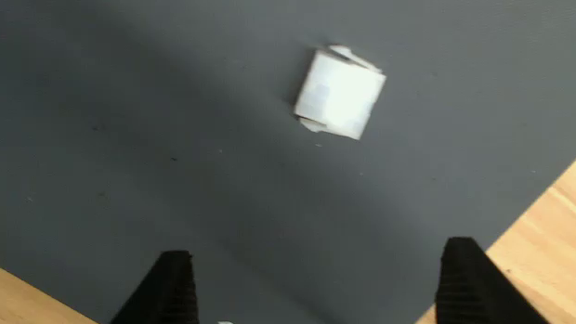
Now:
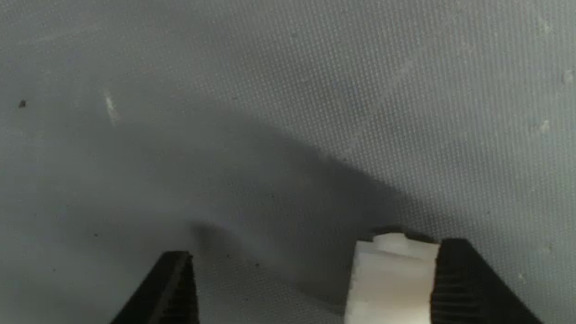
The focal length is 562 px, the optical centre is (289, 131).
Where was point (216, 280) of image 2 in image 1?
[207, 79]
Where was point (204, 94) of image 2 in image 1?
out of view
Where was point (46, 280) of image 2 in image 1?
[76, 66]
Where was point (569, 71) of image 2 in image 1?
out of view
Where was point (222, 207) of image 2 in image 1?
[224, 20]
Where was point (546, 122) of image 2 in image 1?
out of view
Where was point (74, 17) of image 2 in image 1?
out of view
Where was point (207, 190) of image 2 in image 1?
[217, 5]
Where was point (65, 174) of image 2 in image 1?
out of view
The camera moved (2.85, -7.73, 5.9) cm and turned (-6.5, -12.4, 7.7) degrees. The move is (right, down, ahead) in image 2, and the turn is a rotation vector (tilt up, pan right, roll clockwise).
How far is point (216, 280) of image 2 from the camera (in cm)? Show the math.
Match in image 1: (207, 79)
Lens distortion: small
Corrected for the turn = (207, 79) rotated by (6.5, 12.4, -7.7) degrees = (318, 18)
Disparity in y = 18 − 280 = -262 px
Pixels from centre = 18 − 131 = -113 px
Depth = (focal length × move down − pixels from centre × move ahead) / disparity = (562 × (-7.73) − (-113) × 5.9) / (-262) = (-4344.26 − (-666.7)) / (-262) = -3677.56 / (-262) = 14.0 cm
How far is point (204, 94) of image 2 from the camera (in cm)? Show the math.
Match in image 1: out of view, so can't triangulate
Estimated depth ≈ 11.9 cm
